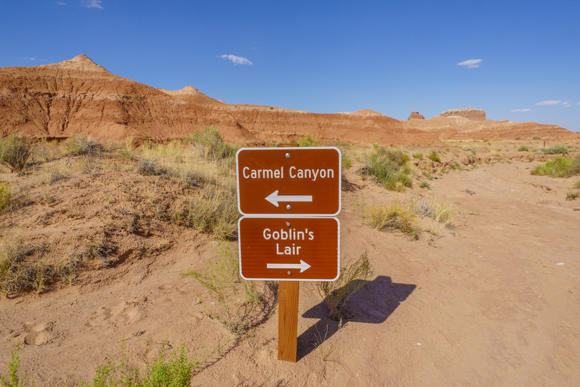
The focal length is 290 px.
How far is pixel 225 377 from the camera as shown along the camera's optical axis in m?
2.28

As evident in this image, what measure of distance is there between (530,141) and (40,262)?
60.8m

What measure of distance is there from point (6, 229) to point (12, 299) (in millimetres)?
1248

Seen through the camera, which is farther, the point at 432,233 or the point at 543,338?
the point at 432,233

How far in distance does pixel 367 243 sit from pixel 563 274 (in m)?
2.85

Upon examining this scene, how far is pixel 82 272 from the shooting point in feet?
11.6

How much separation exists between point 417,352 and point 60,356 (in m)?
3.08

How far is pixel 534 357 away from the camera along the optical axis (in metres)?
2.70

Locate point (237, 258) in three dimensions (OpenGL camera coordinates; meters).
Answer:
(-0.70, -0.87, -3.90)

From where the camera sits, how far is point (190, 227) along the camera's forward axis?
15.6 feet

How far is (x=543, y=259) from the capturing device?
4.95 meters

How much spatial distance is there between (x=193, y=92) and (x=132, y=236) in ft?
171

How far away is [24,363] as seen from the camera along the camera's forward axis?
2275 millimetres

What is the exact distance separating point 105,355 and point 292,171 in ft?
7.14

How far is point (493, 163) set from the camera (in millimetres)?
20688

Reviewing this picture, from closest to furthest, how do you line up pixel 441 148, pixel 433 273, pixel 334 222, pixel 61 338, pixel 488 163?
pixel 334 222 < pixel 61 338 < pixel 433 273 < pixel 488 163 < pixel 441 148

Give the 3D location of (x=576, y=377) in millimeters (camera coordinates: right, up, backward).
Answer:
(2415, -1545, -2461)

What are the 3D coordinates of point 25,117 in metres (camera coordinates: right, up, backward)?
(-22.85, 6.55, -25.23)

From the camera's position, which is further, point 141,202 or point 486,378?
point 141,202

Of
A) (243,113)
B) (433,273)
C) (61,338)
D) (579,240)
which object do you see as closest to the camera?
(61,338)

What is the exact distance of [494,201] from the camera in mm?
9828

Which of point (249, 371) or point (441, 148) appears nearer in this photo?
point (249, 371)

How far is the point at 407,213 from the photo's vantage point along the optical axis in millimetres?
6035
